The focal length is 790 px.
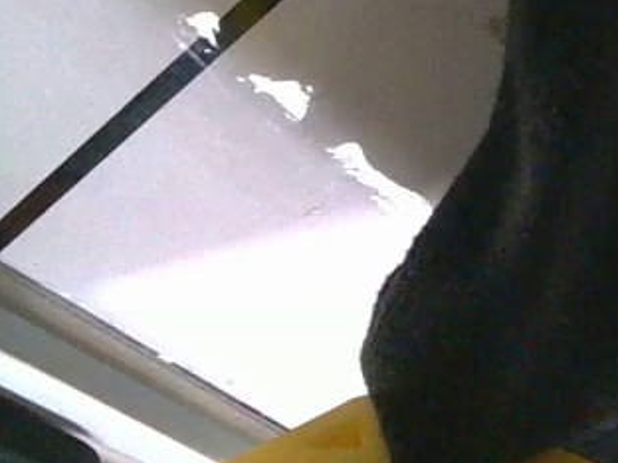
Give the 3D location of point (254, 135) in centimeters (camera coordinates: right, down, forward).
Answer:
(-0.8, -1.5, 12.2)

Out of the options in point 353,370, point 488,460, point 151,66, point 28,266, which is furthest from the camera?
point 353,370

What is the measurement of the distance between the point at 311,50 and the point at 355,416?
53 millimetres

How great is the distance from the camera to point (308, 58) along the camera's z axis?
0.374ft

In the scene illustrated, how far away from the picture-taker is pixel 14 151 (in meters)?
0.12

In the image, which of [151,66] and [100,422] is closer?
[151,66]

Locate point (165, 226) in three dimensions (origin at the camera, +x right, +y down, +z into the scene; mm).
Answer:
(-24, -1, 134)

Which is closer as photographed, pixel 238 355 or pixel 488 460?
pixel 488 460

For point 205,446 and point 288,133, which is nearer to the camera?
point 288,133

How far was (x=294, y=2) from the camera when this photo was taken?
0.11 m

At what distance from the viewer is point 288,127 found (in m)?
0.12

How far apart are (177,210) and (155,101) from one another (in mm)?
21

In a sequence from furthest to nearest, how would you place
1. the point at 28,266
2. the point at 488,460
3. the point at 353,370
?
1. the point at 353,370
2. the point at 28,266
3. the point at 488,460

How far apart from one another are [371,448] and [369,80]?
0.06 m

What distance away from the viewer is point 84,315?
14.8 centimetres

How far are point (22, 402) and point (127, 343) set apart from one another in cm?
2.8

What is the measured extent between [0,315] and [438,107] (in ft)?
0.29

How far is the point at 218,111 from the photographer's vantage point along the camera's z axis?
12.0 cm

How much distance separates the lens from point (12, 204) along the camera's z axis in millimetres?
130

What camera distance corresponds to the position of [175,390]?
163 millimetres

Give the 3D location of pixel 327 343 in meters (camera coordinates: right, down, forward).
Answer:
(0.004, 0.021, 0.154)

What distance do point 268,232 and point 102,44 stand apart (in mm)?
42

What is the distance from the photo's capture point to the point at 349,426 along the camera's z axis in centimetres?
8.5
